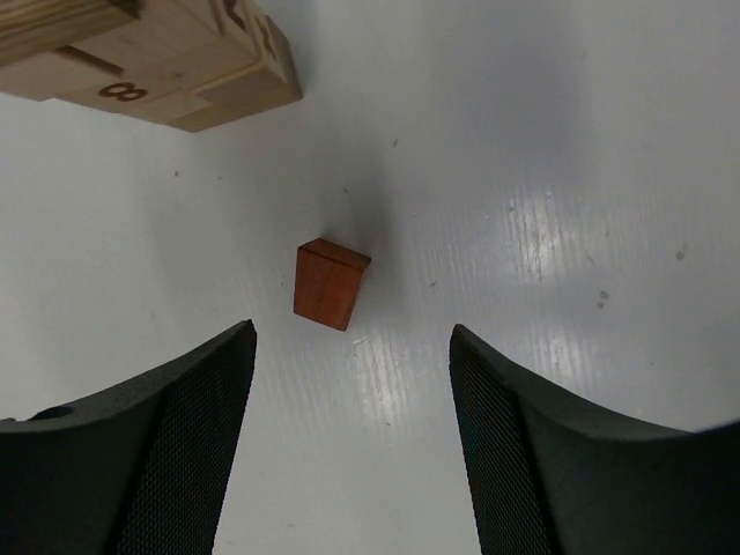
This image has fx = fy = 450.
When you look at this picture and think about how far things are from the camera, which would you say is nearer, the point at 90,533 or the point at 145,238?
The point at 90,533.
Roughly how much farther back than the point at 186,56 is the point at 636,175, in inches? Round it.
3 inches.
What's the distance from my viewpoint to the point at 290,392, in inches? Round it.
10 inches.
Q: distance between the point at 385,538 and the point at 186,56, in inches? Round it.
10 inches.
